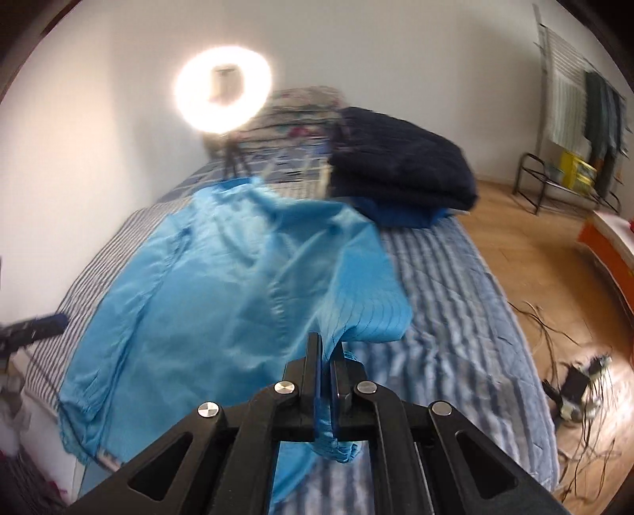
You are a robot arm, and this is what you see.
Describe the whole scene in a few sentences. A black two-jawed gripper holds part of a light blue, long-sleeved garment spread over a bed with striped bedding. A glowing light on a stand and a folded dark blue bundle are further back on the bed. To the right, there is a wooden-looking floor with tangled cables and a rack with clothes hanging on it.
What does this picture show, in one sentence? A robot-style gripper is pinching a light blue garment laid out on a bed in a room with pale walls.
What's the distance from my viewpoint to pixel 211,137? 115.9 centimetres
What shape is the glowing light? A ring
